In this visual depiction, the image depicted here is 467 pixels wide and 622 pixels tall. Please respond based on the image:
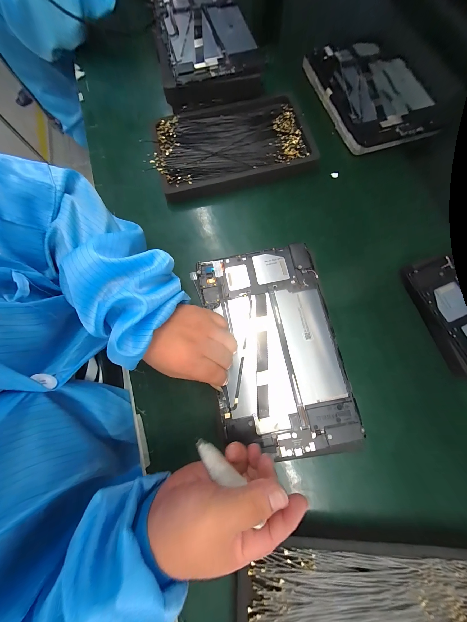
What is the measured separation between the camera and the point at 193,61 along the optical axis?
335 mm

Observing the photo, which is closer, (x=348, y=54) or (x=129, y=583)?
(x=129, y=583)

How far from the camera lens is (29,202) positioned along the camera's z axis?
0.590 ft

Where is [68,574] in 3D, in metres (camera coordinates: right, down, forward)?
(-0.114, 0.183, 0.148)

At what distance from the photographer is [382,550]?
20.5cm

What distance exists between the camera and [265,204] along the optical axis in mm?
359

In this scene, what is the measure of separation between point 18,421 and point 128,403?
0.383 ft

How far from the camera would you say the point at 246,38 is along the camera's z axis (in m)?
0.35

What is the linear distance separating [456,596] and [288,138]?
572 mm

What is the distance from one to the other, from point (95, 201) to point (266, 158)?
0.26 meters

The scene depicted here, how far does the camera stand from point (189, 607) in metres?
0.22

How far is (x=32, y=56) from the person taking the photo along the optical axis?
0.49 m

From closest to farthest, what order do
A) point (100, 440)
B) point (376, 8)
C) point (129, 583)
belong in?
point (129, 583), point (100, 440), point (376, 8)

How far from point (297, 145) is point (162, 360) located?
1.236 feet

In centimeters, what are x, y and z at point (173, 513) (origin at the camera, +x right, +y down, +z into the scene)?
(-4.2, 14.1, 14.8)

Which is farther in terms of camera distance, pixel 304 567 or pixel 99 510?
pixel 304 567

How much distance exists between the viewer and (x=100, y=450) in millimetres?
231

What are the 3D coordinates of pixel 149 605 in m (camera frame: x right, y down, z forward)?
(-0.050, 0.175, 0.127)

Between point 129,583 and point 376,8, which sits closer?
point 129,583

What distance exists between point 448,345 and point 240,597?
354 millimetres

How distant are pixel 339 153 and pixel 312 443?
1.388ft

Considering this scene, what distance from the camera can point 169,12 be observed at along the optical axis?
366mm

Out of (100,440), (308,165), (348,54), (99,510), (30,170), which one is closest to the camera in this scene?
(99,510)
